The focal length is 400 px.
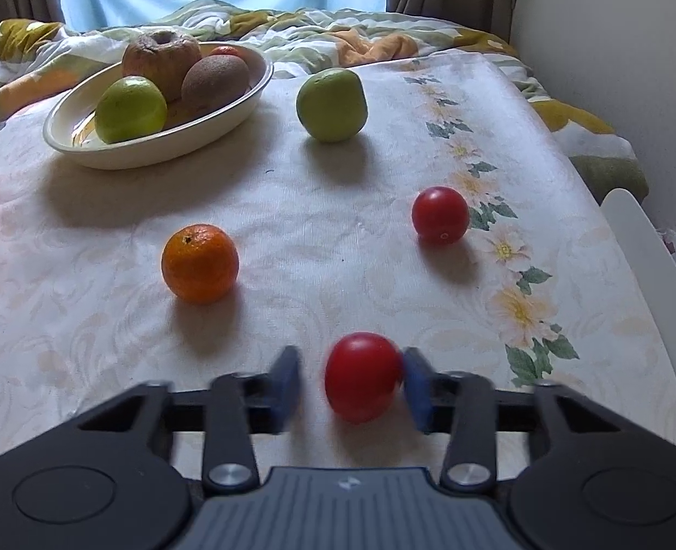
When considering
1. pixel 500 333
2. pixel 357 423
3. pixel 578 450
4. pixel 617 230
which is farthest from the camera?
pixel 617 230

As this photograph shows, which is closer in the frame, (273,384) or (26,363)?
(273,384)

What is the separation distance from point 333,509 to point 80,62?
1036 millimetres

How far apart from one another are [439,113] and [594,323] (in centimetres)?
20.5

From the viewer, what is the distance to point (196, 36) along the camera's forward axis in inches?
35.35

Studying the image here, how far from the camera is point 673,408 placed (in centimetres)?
13.0

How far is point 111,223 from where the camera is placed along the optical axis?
0.22 meters

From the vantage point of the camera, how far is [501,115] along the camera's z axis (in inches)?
11.57

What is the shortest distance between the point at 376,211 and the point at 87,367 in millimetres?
170

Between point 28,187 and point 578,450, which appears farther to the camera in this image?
point 28,187

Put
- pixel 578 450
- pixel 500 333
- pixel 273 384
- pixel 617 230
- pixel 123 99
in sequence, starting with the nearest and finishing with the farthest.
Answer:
pixel 578 450 → pixel 273 384 → pixel 500 333 → pixel 617 230 → pixel 123 99

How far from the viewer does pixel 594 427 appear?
68 millimetres

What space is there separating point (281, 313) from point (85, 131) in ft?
0.82

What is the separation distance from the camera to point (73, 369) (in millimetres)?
155

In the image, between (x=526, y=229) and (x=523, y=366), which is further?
(x=526, y=229)

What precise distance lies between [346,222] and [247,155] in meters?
0.09

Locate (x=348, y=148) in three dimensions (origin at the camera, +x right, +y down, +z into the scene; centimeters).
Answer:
(0.7, -8.4, 26.3)

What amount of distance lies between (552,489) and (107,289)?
0.20 m

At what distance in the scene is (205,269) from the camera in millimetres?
167

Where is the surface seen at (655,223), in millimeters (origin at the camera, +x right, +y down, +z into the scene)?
(615, -93, 606)

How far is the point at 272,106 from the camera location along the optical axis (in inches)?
11.92

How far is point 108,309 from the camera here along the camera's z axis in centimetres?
17.8

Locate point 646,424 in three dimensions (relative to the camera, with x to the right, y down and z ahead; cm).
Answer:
(13.5, 6.8, 13.1)
